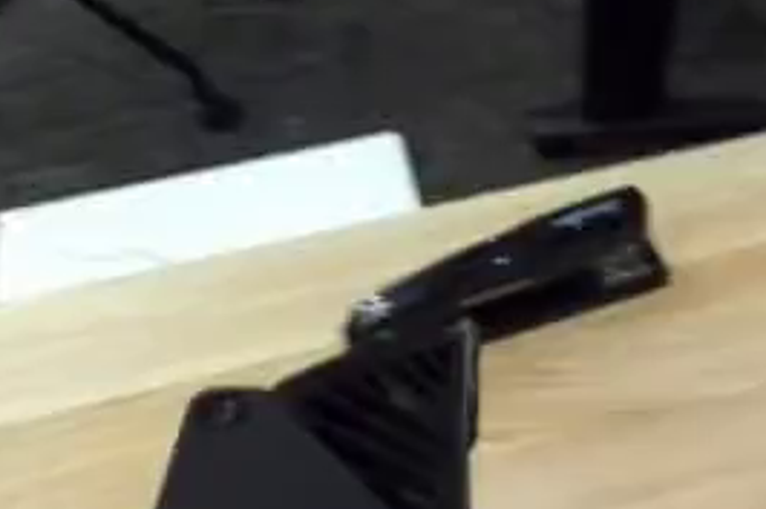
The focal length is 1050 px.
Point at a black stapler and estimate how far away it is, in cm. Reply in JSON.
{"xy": [577, 260], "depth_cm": 56.1}
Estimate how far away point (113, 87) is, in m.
2.032
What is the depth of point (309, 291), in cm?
59.6
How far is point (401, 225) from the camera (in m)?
0.623
